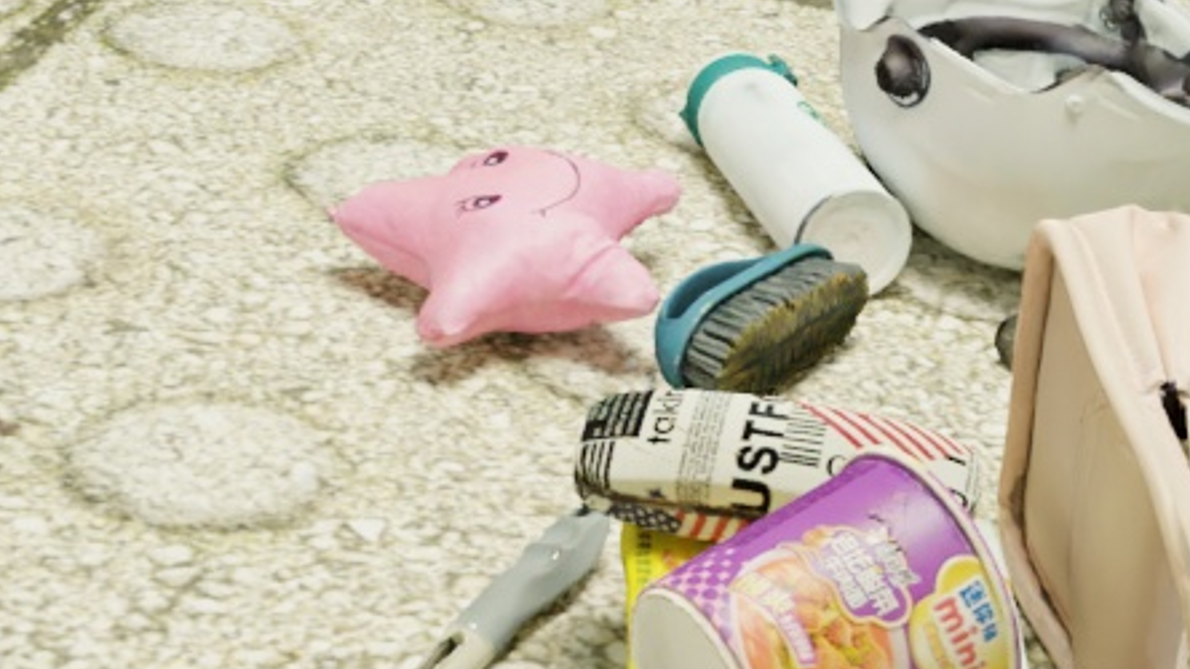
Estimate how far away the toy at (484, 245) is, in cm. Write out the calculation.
Edge pixels: (334, 223), (678, 182)
Physical span across the line of sight ≈ 17.6 cm
Apparent span = √((678 − 334)² + (223 − 182)²) = 346 px
Focal length ≈ 2450 px
Distance from the camera = focal length × physical span ÷ apparent span = 2450 × 17.6 ÷ 346 = 124.6 cm
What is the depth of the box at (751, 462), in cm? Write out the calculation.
Edge pixels: (576, 457), (975, 480)
Physical span across the line of sight ≈ 15.9 cm
Apparent span = √((975 − 576)² + (480 − 457)²) = 400 px
Distance from the camera = focal length × physical span ÷ apparent span = 2450 × 15.9 ÷ 400 = 97.4 cm
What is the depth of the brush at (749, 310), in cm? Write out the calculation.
Edge pixels: (654, 341), (868, 293)
Physical span across the line of sight ≈ 11.0 cm
Apparent span = √((868 − 654)² + (341 − 293)²) = 219 px
Distance from the camera = focal length × physical span ÷ apparent span = 2450 × 11.0 ÷ 219 = 123.1 cm
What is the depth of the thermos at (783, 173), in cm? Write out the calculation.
Edge pixels: (705, 65), (888, 286)
Physical span across the line of sight ≈ 16.3 cm
Apparent span = √((888 − 705)² + (286 − 65)²) = 287 px
Distance from the camera = focal length × physical span ÷ apparent span = 2450 × 16.3 ÷ 287 = 139.1 cm
